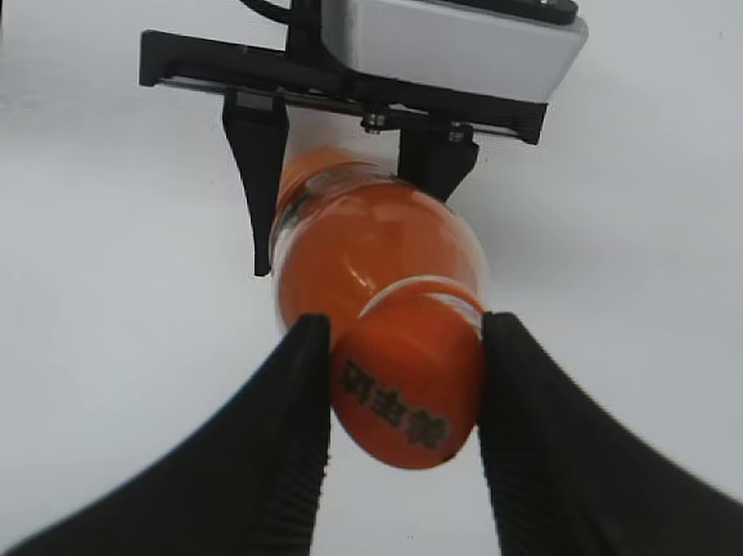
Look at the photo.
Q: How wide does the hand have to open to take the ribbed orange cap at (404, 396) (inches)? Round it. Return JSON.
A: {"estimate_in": 1}
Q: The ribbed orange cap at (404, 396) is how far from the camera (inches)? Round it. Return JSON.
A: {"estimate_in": 4}
